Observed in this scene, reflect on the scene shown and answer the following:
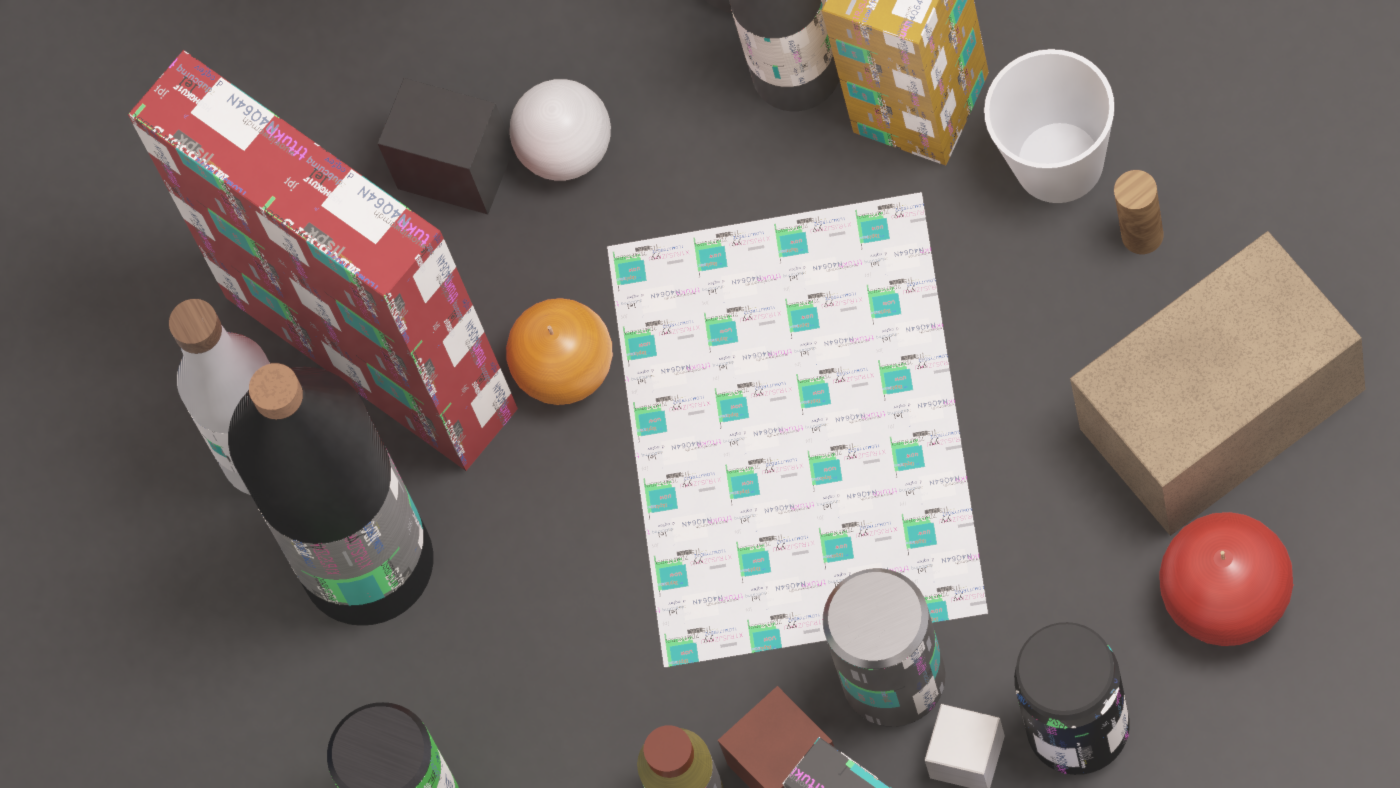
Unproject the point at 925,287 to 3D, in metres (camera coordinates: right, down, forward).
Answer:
(0.147, -0.069, 3.900)

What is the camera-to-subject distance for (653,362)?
3.91 m

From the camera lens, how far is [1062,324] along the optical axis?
3.88 metres

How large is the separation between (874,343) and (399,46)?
1.291 feet

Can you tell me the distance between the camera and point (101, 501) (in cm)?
392.1

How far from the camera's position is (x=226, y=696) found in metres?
3.86

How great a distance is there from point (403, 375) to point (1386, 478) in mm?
629

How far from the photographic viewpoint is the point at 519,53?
400.1 centimetres

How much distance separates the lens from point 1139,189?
3.83 m

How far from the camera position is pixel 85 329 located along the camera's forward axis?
3.97 m

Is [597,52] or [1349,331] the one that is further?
[597,52]

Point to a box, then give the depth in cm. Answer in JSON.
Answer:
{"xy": [908, 69], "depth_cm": 380.0}

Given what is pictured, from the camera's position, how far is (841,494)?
385.5 centimetres

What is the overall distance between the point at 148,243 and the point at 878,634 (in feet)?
2.02

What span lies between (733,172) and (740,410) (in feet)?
0.56

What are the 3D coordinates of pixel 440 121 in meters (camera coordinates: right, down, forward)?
(-0.170, -0.178, 3.906)
